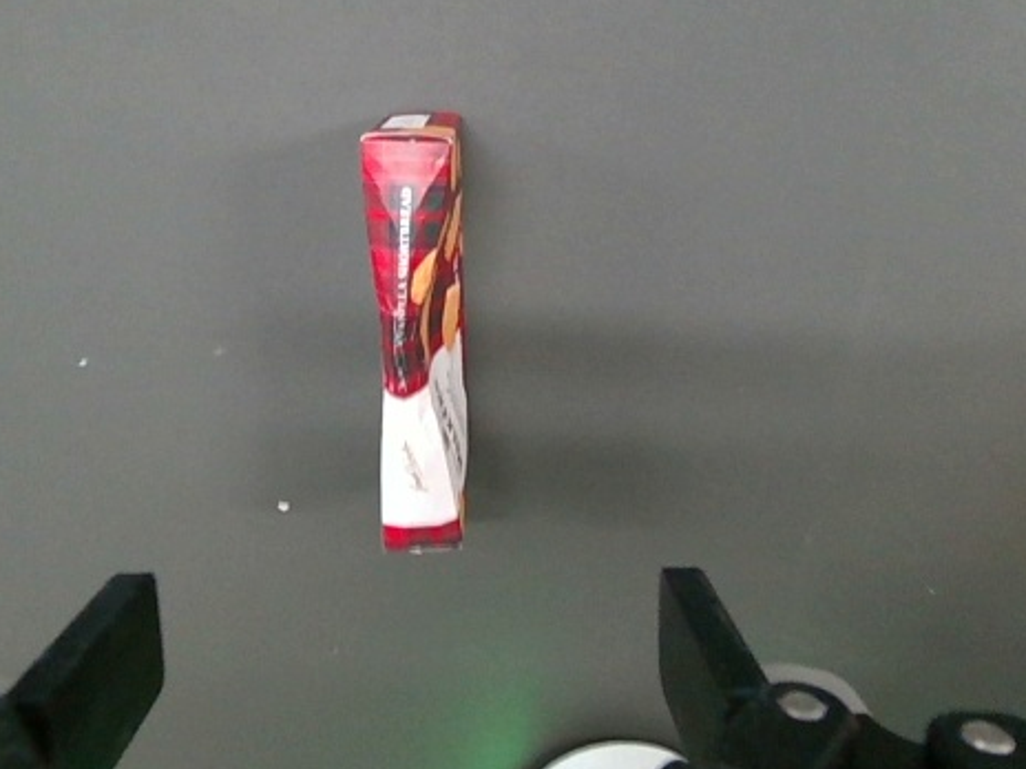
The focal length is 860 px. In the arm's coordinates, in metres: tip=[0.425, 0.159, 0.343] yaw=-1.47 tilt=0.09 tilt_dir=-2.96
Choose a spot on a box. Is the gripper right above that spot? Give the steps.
Box: pixel (421, 332)
Where the gripper would land: (433, 281)
Offset right in the image ≈ -0.007 m
Offset up in the image ≈ -0.028 m
Image right, in the arm's axes = (cos(yaw), sin(yaw)) = (cos(-1.47), sin(-1.47)) = (0.101, -0.995)
Image up, in the arm's axes = (-sin(yaw), cos(yaw)) = (0.995, 0.101)
Move = offset right * image right + offset up * image up = -0.007 * (0.101, -0.995) + (-0.028) * (0.995, 0.101) = (-0.029, 0.004) m
New position = tip + move = (0.425, 0.159) + (-0.029, 0.004) = (0.396, 0.163) m
Distance to move = sqrt((-0.029)^2 + 0.004^2) = 0.029 m
Lined up (within 0.02 m)? 0.029 >= 0.02, so no
